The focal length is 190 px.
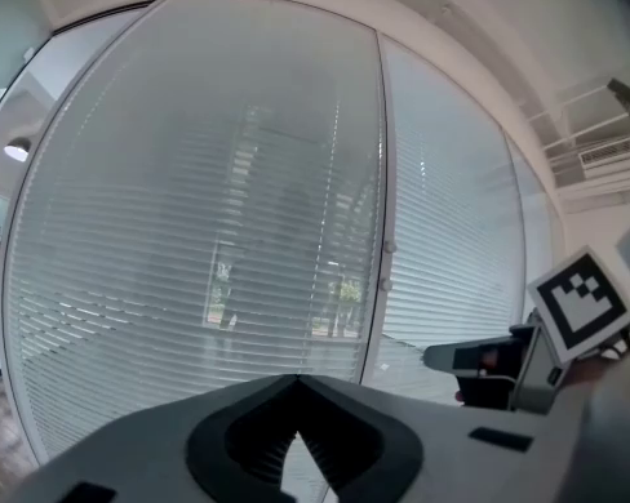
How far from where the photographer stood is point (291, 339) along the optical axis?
0.393 metres

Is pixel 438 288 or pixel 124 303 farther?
pixel 438 288

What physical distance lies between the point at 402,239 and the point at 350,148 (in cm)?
29.1

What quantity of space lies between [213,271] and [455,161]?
95.4 cm

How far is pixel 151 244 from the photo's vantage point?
32.2 centimetres

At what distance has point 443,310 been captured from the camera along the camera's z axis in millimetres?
575

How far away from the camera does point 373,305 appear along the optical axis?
0.476 metres

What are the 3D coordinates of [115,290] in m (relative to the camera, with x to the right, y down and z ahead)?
(-0.411, 0.069, 0.278)

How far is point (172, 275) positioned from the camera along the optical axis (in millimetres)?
329

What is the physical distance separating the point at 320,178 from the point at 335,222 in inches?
4.55

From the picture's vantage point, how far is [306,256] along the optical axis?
0.432m

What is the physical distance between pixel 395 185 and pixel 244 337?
22.28 inches

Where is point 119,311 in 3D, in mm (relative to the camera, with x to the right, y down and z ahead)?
(-402, 113, 274)

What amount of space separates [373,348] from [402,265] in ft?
0.794

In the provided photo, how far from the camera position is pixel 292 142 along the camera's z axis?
18.41 inches

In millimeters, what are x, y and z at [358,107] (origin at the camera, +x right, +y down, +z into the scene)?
(148, -472, 574)

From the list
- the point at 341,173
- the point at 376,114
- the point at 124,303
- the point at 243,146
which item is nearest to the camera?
the point at 124,303

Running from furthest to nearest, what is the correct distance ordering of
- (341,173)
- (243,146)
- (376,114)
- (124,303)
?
(376,114), (341,173), (243,146), (124,303)

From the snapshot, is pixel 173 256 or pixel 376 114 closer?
pixel 173 256

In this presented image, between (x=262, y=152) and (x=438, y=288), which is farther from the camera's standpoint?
(x=438, y=288)

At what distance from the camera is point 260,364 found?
360 mm

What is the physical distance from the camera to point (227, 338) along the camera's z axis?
34.7 cm

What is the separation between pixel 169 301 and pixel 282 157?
0.409 metres
